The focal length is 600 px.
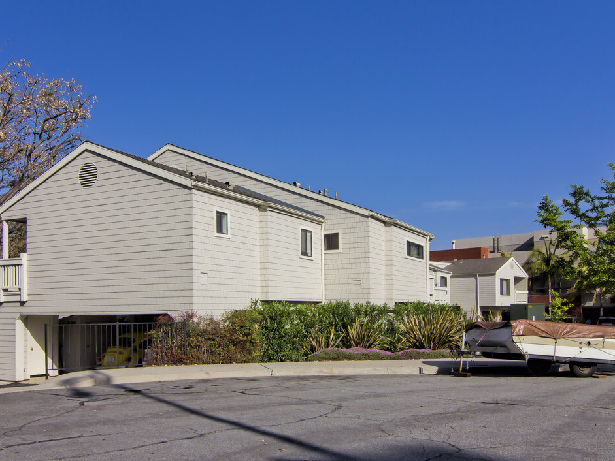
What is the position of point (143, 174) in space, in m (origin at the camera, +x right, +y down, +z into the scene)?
(-5.40, -1.86, 19.41)

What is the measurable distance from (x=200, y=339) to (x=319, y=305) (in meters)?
5.52

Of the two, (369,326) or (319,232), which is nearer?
(369,326)

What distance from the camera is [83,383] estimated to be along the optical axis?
13.4 m

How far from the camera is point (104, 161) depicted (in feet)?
66.6

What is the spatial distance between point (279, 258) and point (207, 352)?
20.6ft

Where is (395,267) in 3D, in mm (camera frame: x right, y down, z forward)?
(3913, 1656, 26925)

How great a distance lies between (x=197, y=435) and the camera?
786cm

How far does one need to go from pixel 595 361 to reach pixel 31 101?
24.6 metres

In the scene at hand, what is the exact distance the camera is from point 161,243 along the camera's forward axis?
18.8 m

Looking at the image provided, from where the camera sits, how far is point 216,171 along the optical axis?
28.9 metres

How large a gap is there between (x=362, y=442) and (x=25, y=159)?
25620 millimetres

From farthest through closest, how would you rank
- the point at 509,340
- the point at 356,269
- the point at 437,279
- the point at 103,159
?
the point at 437,279, the point at 356,269, the point at 103,159, the point at 509,340

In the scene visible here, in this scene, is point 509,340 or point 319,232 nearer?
point 509,340

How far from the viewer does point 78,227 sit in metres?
20.6

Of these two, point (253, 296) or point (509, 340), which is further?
point (253, 296)

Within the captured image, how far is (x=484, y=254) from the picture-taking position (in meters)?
66.3

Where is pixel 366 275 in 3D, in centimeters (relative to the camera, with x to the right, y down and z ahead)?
(245, 190, 2511)

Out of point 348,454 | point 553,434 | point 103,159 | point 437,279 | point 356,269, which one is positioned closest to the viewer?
point 348,454

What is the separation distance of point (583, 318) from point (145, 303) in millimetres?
51144

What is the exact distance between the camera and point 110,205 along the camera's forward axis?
791 inches

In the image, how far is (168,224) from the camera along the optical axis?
18.8 metres

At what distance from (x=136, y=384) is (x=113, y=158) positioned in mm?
9127
